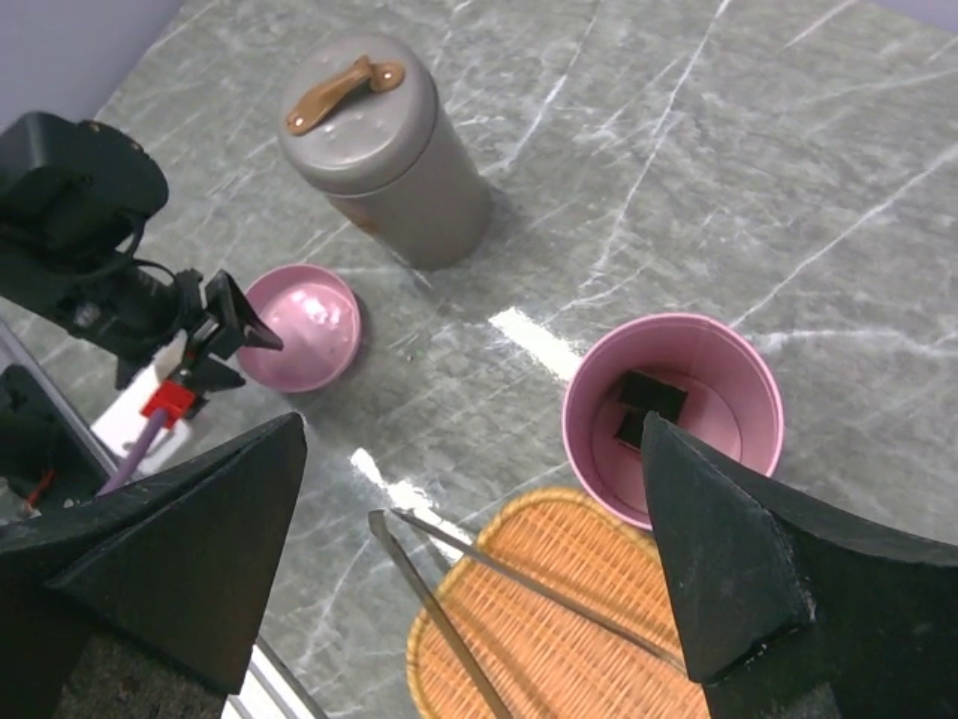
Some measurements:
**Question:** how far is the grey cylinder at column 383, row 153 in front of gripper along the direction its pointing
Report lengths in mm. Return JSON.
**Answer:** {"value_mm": 244}

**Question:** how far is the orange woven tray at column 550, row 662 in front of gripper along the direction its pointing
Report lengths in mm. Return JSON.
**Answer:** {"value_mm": 17}

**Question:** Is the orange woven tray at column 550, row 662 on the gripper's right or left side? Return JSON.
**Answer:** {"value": "right"}

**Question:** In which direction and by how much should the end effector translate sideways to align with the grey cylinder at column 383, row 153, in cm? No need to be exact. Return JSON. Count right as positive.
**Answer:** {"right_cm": -6}

